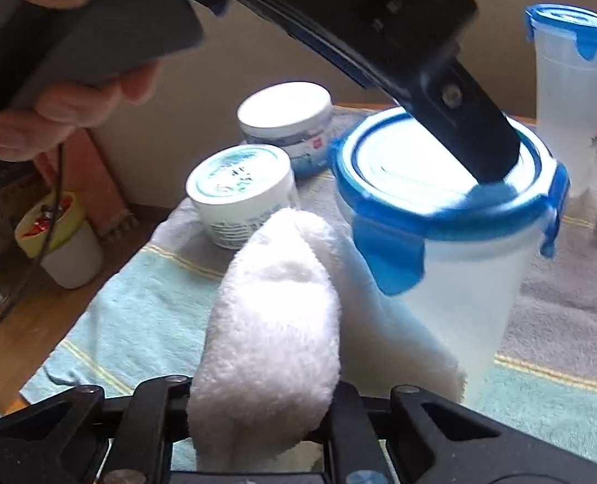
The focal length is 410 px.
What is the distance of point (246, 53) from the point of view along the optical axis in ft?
2.627

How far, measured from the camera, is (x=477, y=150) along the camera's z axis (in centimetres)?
10.1

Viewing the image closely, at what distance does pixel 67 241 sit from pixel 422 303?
1285mm

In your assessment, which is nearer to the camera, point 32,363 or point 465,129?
point 465,129

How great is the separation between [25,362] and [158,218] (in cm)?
68.5

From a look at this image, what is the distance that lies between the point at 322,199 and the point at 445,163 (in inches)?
11.06

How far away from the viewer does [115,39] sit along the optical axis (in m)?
0.114

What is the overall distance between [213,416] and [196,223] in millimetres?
340

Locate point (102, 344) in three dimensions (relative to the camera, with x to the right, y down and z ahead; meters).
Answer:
(-0.167, 0.088, 0.316)

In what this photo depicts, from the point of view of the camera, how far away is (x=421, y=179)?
0.118m

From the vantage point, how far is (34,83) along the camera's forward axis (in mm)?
114

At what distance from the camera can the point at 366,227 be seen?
0.113m

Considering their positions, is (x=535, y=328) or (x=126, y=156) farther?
(x=126, y=156)

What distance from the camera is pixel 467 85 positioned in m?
0.085

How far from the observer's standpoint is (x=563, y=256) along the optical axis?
0.282m

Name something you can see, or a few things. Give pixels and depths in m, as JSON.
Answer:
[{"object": "container", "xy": [442, 242], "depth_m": 0.102}, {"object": "white cloth", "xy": [271, 329], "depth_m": 0.086}]

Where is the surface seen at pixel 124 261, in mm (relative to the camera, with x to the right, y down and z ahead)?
(-592, 62, 1312)

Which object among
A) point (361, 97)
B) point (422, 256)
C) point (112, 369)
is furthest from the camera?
point (361, 97)
